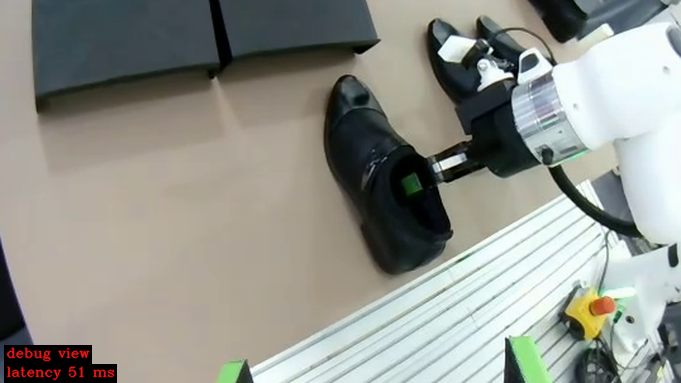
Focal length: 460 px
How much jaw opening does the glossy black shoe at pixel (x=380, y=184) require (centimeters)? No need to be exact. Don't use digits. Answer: Ten centimetres.
